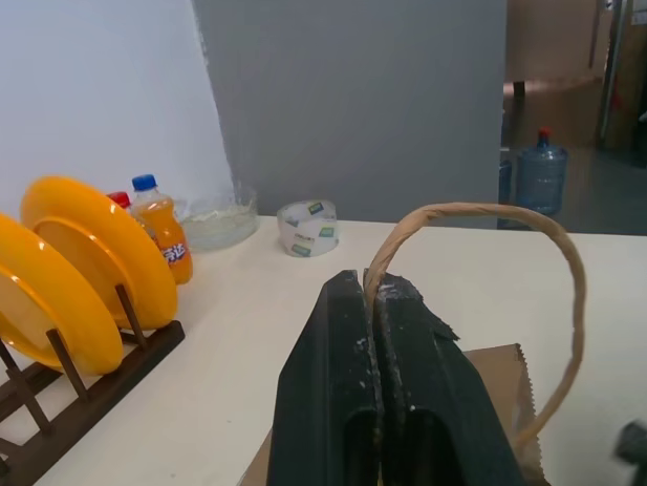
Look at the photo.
Of the two, the surface at (254, 223) and the surface at (344, 342), the farther is the surface at (254, 223).
The depth of the surface at (78, 459) is 13.1 in.
The distance between the lens and the surface at (203, 65) is 30.6 in.
